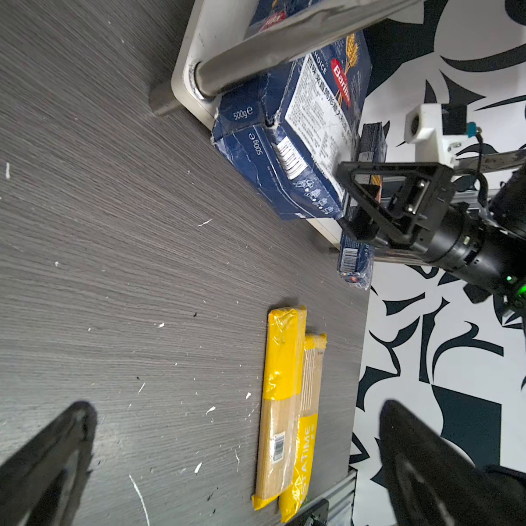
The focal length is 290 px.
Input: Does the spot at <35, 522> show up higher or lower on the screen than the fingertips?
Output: Lower.
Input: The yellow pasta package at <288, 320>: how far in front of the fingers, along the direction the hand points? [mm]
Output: About 297 mm.
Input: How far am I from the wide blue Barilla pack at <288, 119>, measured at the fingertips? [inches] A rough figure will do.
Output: About 8 in.
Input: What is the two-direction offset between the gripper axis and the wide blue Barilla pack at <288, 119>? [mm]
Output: 43 mm right / 72 mm up.
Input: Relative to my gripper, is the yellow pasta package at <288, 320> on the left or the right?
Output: Right.
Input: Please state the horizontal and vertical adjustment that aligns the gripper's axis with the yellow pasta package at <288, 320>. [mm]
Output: 89 mm right / 203 mm down.
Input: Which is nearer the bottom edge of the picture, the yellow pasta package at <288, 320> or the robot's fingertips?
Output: The robot's fingertips.
